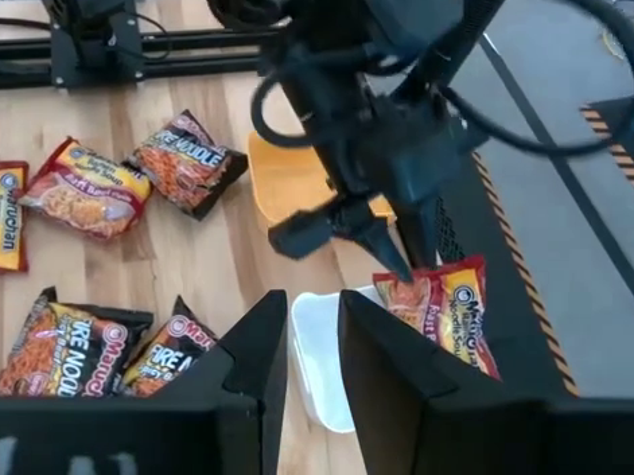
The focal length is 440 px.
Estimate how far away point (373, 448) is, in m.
0.090
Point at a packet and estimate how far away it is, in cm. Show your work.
Position in the image: (191, 166)
Opposite edges: (156, 132), (222, 191)
Size in pixels = √((222 − 156)² + (191 − 132)²) = 89 px
Actual size ≈ 11.6 cm
Depth = focal length × actual size / size in pixels = 440 × 11.6 / 89 = 57.3 cm
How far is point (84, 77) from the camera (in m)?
0.611
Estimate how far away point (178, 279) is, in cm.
52.7
